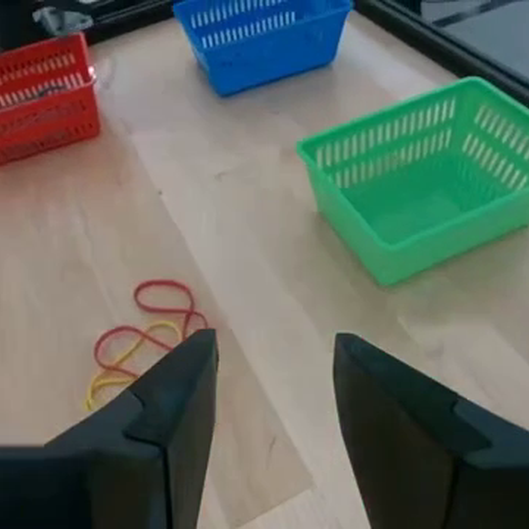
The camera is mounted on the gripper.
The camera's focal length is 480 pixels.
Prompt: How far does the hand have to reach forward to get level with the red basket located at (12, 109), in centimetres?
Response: Around 32.8 cm to go.

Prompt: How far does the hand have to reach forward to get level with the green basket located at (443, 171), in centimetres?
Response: Around 27.7 cm to go.

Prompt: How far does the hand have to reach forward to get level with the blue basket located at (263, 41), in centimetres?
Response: Around 38.2 cm to go.

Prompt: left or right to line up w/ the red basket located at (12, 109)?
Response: From what I can see, left.

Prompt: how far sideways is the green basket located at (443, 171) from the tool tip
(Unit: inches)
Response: Approximately 6.0 in to the right.

